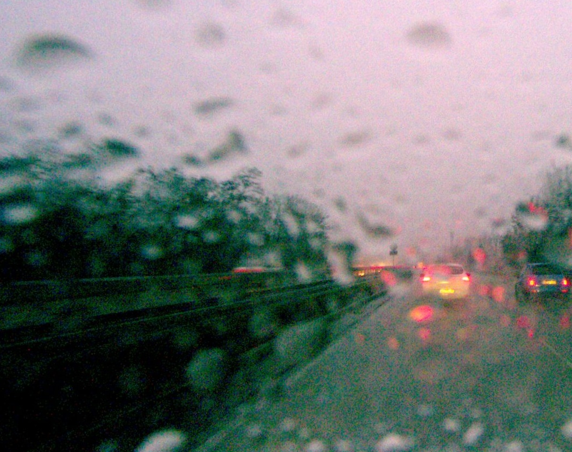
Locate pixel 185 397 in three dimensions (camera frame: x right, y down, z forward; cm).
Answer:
(-107, 196, 657)

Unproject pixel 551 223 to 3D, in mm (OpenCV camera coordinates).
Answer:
(8868, -145, 16146)

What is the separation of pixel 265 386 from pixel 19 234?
29.0 meters

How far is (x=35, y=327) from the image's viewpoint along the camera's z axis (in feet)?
21.2

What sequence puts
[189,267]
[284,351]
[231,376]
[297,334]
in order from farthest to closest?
[189,267], [297,334], [284,351], [231,376]

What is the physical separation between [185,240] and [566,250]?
36699 mm

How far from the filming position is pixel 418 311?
53.7ft

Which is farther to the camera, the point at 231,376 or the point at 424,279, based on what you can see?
the point at 424,279

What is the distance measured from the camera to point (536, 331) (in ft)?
52.7

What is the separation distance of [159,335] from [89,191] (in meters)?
30.2

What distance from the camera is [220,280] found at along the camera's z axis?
10099 millimetres

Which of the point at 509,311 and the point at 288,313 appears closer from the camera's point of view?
the point at 288,313

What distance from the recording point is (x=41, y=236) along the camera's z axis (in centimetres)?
3292

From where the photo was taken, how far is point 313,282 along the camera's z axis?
1785 centimetres

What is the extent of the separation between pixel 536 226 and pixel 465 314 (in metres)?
3.97

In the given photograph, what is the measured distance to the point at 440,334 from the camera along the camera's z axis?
16.2 metres

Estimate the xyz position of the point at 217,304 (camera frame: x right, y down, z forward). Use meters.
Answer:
(-1.11, 1.41, 10.21)

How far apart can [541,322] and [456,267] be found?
3.49m

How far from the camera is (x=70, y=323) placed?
24.4 ft

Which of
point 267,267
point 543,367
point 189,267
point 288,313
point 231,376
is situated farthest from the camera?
point 189,267

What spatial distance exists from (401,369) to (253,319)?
7727 millimetres

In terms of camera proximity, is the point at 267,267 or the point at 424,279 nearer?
the point at 424,279

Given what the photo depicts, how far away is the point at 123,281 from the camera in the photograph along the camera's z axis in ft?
24.3
